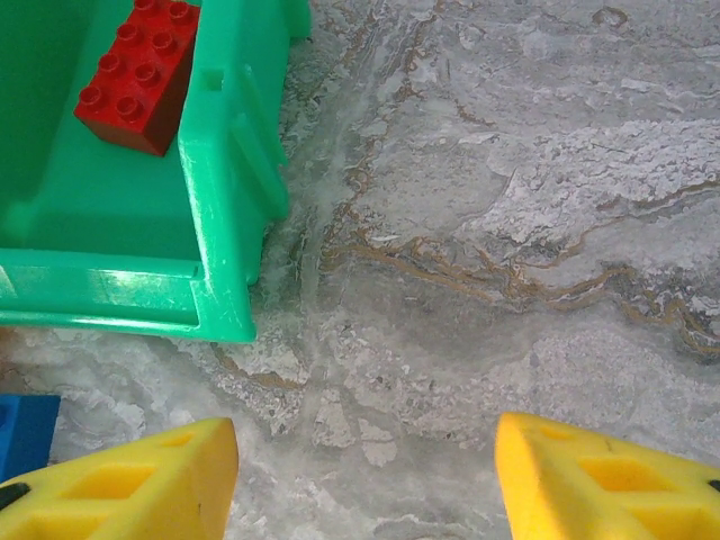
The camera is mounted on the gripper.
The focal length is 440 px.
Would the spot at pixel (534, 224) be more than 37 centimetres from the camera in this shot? no
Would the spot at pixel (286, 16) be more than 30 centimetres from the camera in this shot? no
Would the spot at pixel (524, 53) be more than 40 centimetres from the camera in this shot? no
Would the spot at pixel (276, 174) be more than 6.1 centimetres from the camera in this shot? yes
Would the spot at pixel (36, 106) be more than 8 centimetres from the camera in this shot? yes
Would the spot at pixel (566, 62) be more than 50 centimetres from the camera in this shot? no
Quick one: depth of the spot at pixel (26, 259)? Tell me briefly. I'd say 13.0 centimetres.
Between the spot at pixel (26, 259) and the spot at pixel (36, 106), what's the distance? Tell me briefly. About 9.1 centimetres, straight-line.
